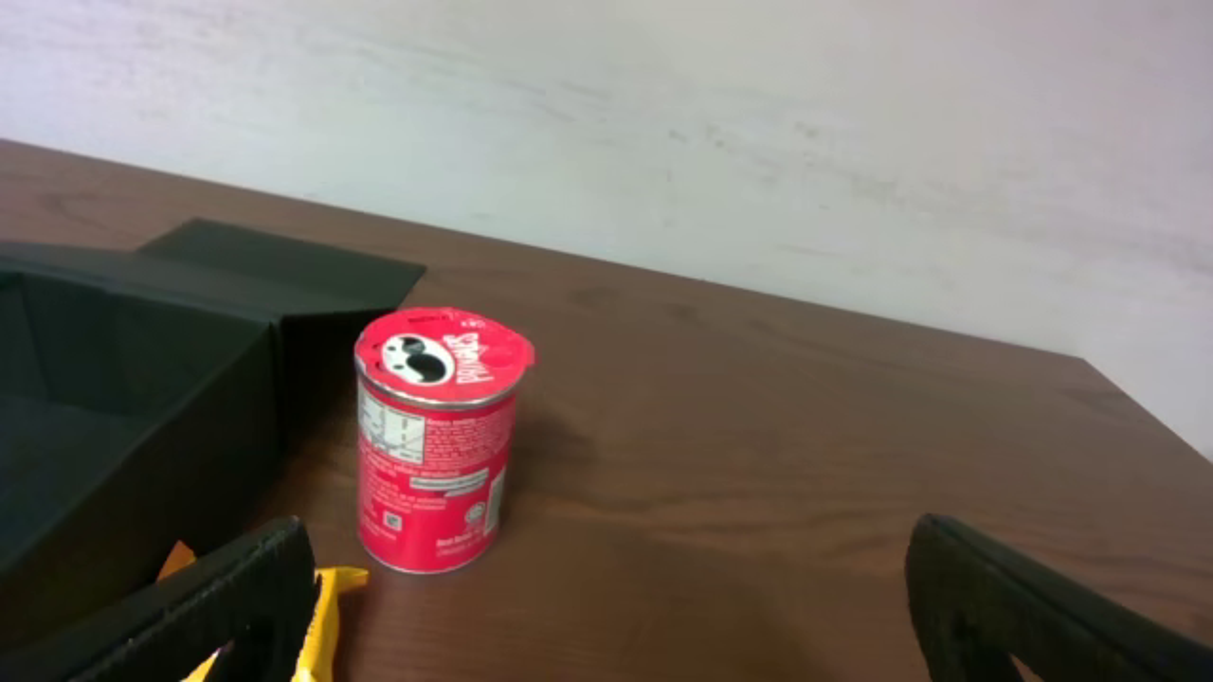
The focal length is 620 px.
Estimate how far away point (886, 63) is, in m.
0.529
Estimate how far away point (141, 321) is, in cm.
28.3
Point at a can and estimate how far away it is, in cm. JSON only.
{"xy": [436, 440], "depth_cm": 23.8}
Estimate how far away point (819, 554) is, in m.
0.335
